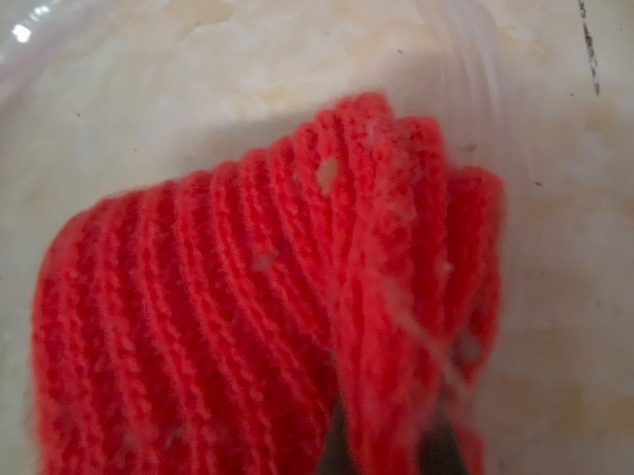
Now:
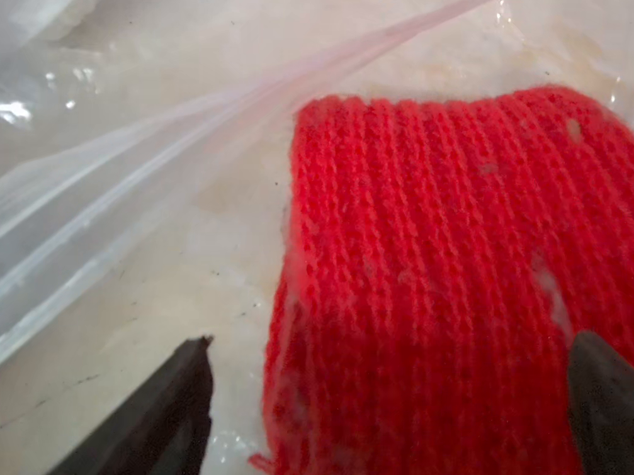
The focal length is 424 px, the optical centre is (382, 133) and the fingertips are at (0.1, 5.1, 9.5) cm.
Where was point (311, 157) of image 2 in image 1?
[50, 313]
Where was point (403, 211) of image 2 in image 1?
[175, 348]
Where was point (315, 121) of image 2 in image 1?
[57, 260]
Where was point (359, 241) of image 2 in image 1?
[119, 404]
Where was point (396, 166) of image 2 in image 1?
[159, 290]
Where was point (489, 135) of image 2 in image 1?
[266, 207]
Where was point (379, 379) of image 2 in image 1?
out of view
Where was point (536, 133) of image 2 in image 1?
[308, 188]
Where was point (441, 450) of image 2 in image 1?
out of view
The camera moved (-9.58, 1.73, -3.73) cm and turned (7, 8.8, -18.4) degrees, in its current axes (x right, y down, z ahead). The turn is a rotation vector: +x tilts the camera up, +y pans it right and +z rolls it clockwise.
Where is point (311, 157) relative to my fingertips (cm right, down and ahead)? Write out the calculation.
In image 1: (50, 313)
Lens distortion: small
Corrected for the turn = (50, 313) rotated by (-7, -8.8, 18.4) degrees = (-153, 258)
Disparity in x = -153 - 311 = -464 px
Pixels from centre = -153 - 382 = -535 px
Depth = (focal length * move right - pixels from centre * move ahead) / disparity = (424 * (-9.58) - (-535) * (-3.73)) / (-464) = (-4061.92 - 1995.55) / (-464) = -6057.47 / (-464) = 13.1 cm
Right of the camera = (x - centre x) * depth / focal length = (311 - 382) * 13.1 / 424 = -2.2 cm
Down from the camera = (y - centre y) * depth / focal length = (157 - 133) * 13.1 / 424 = 0.7 cm
Offset = (right, down, depth) - fingertips = (-2.2, 0.7, 13.1) - (0.1, 5.1, 9.5) = (-2.3, -4.4, 3.6) cm
If I closed now, would that point be between the fingertips? no
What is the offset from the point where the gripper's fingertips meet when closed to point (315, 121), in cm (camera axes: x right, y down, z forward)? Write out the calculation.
In image 1: (57, 260)
Lens distortion: small
Corrected for the turn = (57, 260) rotated by (-7, -8.8, 18.4) degrees = (-113, 199)
Disparity in x = -113 - 315 = -428 px
Pixels from centre = -113 - 382 = -495 px
Depth = (focal length * move right - pixels from centre * move ahead) / disparity = (424 * (-9.58) - (-495) * (-3.73)) / (-428) = (-4061.92 - 1846.35) / (-428) = -5908.27 / (-428) = 13.8 cm
Right of the camera = (x - centre x) * depth / focal length = (315 - 382) * 13.8 / 424 = -2.2 cm
Down from the camera = (y - centre y) * depth / focal length = (121 - 133) * 13.8 / 424 = -0.4 cm
Offset = (right, down, depth) - fingertips = (-2.2, -0.4, 13.8) - (0.1, 5.1, 9.5) = (-2.3, -5.5, 4.3) cm
If I closed now, would that point be between the fingertips? no
